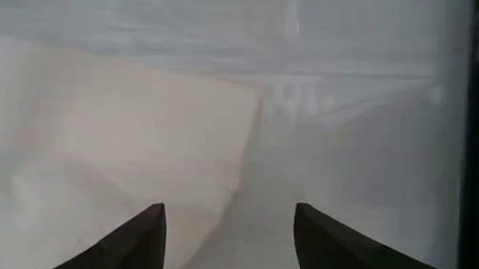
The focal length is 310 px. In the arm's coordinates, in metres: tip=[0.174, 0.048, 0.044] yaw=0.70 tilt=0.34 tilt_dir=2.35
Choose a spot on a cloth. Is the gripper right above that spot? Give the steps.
Cloth: pixel (73, 156)
Spot straight below the gripper: (223, 201)
Error right in the image ≈ -0.074 m
Error up in the image ≈ 0.023 m
Image right, in the arm's axes = (cos(yaw), sin(yaw)) = (cos(0.70), sin(0.70)) = (0.765, 0.644)
Image up, in the arm's axes = (-sin(yaw), cos(yaw)) = (-0.644, 0.765)
Move = error right × image right + error up × image up = -0.074 × (0.765, 0.644) + 0.023 × (-0.644, 0.765) = (-0.071, -0.030) m
Target = tip + move = (0.174, 0.048) + (-0.071, -0.030) = (0.103, 0.018) m
Distance to move = √((-0.071)² + (-0.030)²) = 0.077 m
Lined up (within 0.02 m)? 0.077 ≥ 0.02, so no
